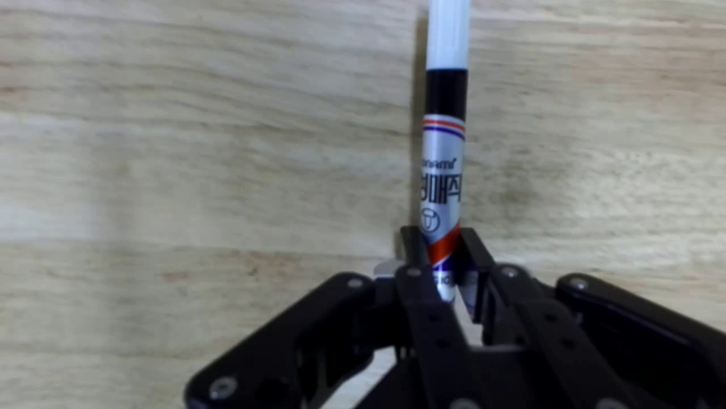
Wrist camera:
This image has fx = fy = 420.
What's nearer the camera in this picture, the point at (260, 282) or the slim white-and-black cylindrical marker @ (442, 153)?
the slim white-and-black cylindrical marker @ (442, 153)
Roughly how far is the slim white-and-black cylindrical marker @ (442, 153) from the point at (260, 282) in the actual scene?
9.4 centimeters
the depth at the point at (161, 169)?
17.0 centimeters
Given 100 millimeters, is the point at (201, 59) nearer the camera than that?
nope
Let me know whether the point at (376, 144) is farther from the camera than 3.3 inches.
yep
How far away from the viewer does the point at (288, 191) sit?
17.3 centimeters
